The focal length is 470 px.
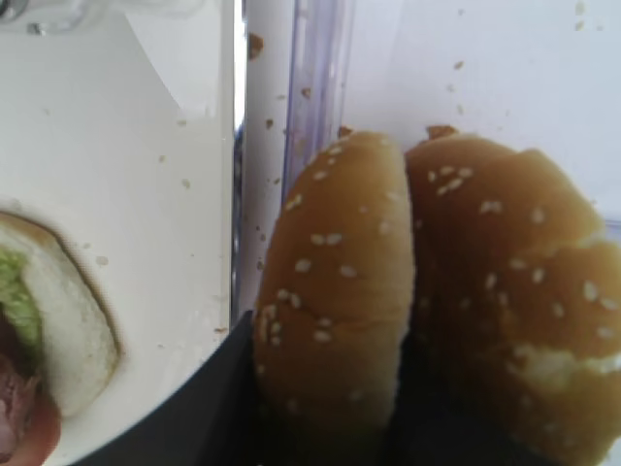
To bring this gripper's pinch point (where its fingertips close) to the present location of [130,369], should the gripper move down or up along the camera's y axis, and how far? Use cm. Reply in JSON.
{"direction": "down", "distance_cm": 2.8}

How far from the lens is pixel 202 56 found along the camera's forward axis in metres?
0.143

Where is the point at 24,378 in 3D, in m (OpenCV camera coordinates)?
(-0.098, 0.054, 0.161)

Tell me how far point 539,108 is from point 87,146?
144 millimetres

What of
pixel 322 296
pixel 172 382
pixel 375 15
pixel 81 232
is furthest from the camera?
pixel 172 382

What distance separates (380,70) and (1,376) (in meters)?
0.153

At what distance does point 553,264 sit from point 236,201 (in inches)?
4.07

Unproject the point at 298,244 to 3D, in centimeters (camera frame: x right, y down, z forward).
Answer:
(-0.3, 0.5, 8.7)

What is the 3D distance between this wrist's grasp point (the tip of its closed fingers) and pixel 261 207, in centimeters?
6.1

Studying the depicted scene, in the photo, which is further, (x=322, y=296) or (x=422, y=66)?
(x=422, y=66)

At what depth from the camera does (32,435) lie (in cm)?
17.1

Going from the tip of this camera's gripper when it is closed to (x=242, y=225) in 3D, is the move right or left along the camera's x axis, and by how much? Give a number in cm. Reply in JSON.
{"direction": "left", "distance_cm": 2.5}

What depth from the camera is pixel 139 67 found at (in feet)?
0.475

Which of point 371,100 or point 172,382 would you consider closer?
point 371,100

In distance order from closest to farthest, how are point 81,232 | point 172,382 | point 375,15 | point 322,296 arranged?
point 322,296, point 375,15, point 81,232, point 172,382

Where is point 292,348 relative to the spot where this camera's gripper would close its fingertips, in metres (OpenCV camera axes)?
(-0.003, -0.011, -0.038)

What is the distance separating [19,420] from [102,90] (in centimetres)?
11.1

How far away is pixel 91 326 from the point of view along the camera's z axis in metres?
0.172

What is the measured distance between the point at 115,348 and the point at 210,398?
12.5 cm

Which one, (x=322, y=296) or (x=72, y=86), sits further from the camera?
(x=72, y=86)

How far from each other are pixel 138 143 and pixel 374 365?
0.112 metres

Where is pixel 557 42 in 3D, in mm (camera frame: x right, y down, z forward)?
(71, -51, 139)

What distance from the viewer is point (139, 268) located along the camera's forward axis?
0.174 m

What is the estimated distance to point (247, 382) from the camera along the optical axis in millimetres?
87

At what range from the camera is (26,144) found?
0.156 m

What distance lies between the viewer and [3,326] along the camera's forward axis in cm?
16.1

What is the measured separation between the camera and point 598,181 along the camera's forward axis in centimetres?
15.5
